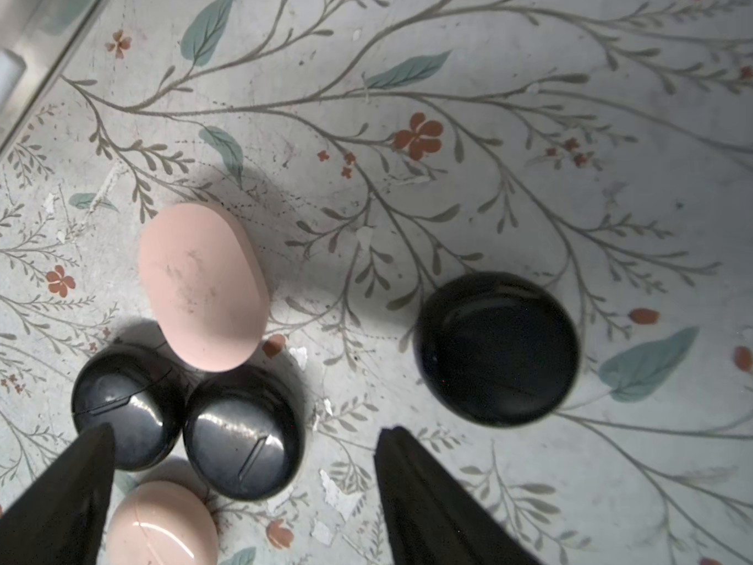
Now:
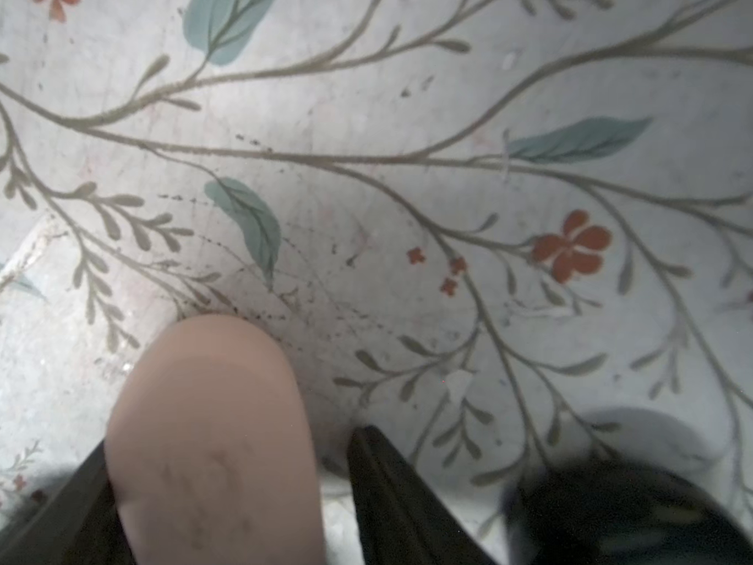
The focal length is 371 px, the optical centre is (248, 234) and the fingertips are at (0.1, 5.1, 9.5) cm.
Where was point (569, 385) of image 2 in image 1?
[439, 229]
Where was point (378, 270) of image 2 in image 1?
[302, 167]
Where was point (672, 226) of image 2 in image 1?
[481, 114]
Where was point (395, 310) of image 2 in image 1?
[316, 191]
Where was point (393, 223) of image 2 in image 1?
[306, 138]
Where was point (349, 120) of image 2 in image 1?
[272, 83]
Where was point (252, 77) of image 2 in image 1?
[218, 69]
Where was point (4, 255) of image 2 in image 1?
[96, 188]
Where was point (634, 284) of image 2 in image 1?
[466, 154]
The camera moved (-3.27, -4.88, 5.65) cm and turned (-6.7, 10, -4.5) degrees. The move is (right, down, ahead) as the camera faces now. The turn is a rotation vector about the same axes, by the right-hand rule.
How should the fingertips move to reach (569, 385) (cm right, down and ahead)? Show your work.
In image 1: (439, 229)
Lens distortion: small
With the camera's turn undone = (439, 229) rotated by (6.7, -10, 4.5) degrees = (365, 199)
Parallax in x = 365 - 569 = -204 px
Pixels from centre = 365 - 248 = 117 px
Depth = (focal length · move right - pixels from centre · move ahead) / parallax = (371 · (-3.27) - 117 · 5.65) / (-204) = (-1213.17 - 661.05) / (-204) = -1874.22 / (-204) = 9.2 cm
Right of the camera ≈ 8.0 cm
Down from the camera ≈ 3.5 cm
From the fingertips = (right, down, depth) - fingertips = (8.0, 3.5, 9.2) - (0.1, 5.1, 9.5) = (7.9, -1.6, -0.3) cm
If I closed now, would that point be between the fingertips? no
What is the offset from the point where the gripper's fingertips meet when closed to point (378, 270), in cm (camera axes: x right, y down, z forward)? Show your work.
In image 1: (302, 167)
Lens distortion: small
With the camera's turn undone = (302, 167) rotated by (6.7, -10, 4.5) degrees = (244, 124)
Parallax in y = 124 - 270 = -146 px
Pixels from centre = 124 - 234 = -110 px
Depth = (focal length · move down - pixels from centre · move ahead) / parallax = (371 · (-4.88) - (-110) · 5.65) / (-146) = (-1810.48 - (-621.5)) / (-146) = -1188.98 / (-146) = 8.1 cm
Right of the camera = (x - centre x) · depth / focal length = (378 - 248) · 8.1 / 371 = 2.8 cm
Down from the camera = (y - centre y) · depth / focal length = (270 - 234) · 8.1 / 371 = 0.8 cm
From the fingertips = (right, down, depth) - fingertips = (2.8, 0.8, 8.1) - (0.1, 5.1, 9.5) = (2.7, -4.3, -1.4) cm
If I closed now, would that point be between the fingertips? no
